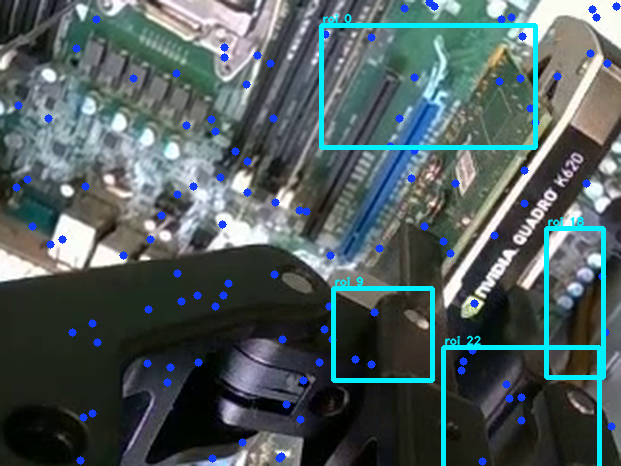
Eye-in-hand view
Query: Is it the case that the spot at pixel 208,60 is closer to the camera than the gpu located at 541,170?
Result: no
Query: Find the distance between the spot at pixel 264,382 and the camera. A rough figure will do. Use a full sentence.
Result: From where the picture was taken, the spot at pixel 264,382 is about 108mm away.
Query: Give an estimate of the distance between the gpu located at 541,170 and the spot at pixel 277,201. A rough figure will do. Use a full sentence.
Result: Going straight from the gpu located at 541,170 to the spot at pixel 277,201 covers 238mm.
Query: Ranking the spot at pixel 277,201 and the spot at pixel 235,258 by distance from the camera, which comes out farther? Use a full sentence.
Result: Of the spot at pixel 277,201 and the spot at pixel 235,258, the one farther from the camera is the spot at pixel 277,201.
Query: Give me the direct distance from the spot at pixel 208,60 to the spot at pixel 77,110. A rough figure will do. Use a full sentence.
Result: From the spot at pixel 208,60 to the spot at pixel 77,110 it is 69mm.
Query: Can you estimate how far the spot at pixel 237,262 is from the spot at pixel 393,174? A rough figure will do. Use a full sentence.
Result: The distance of the spot at pixel 393,174 from the spot at pixel 237,262 is about 258mm.
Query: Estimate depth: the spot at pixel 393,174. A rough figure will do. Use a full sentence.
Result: The spot at pixel 393,174 appears at a camera distance of 360mm.
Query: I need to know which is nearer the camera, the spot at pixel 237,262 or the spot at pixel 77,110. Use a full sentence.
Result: Between the spot at pixel 237,262 and the spot at pixel 77,110, the lens is nearest to the spot at pixel 237,262.
